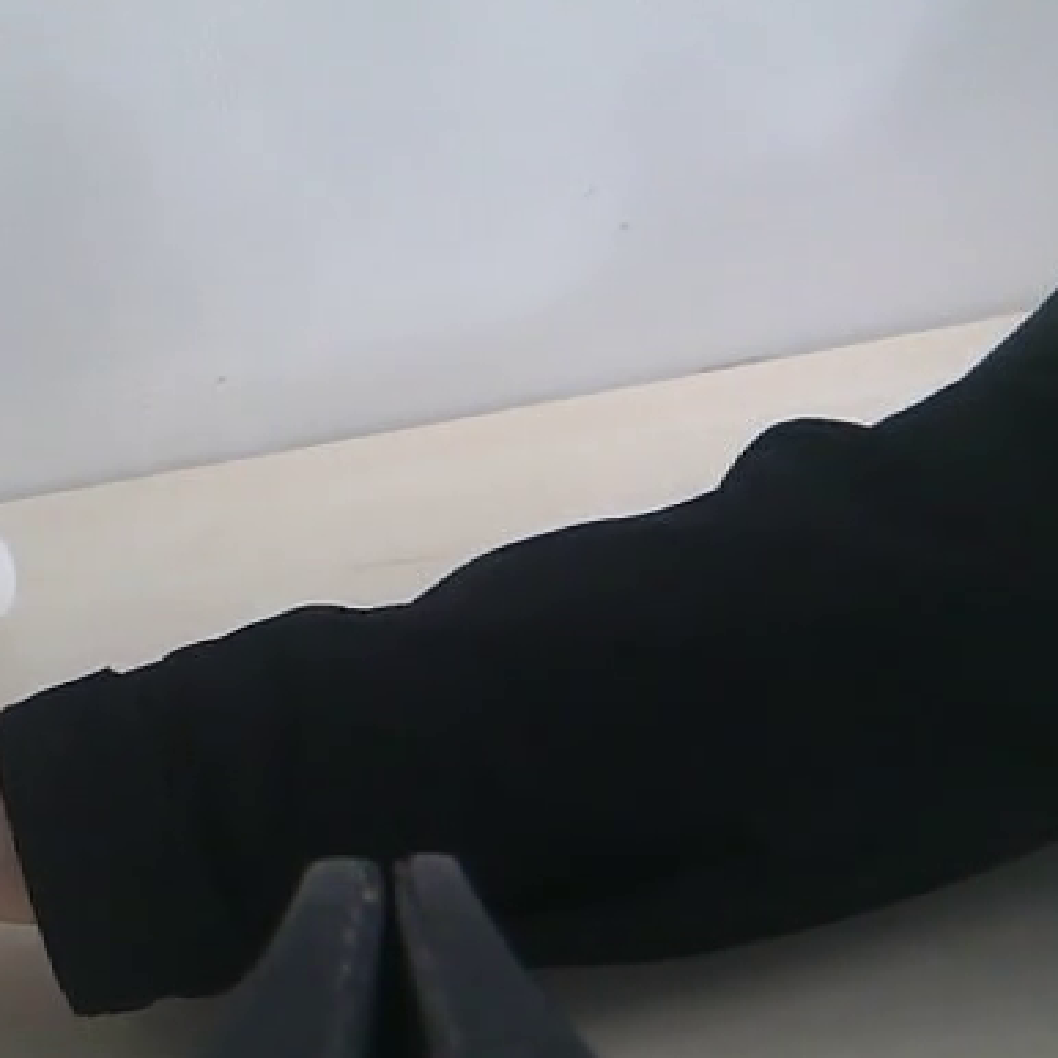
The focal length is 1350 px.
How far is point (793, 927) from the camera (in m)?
0.311
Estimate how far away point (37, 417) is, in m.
0.691
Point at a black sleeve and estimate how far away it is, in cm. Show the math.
Pixel: (785, 703)
Endpoints: (628, 521), (813, 922)
Span in the image = √((813 - 628)² + (922 - 521)²) = 442 px
Actual span ≈ 10.0 cm
Depth = focal length · actual span / span in the image = 1350 · 10.0 / 442 = 30.5 cm
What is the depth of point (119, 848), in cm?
30.8
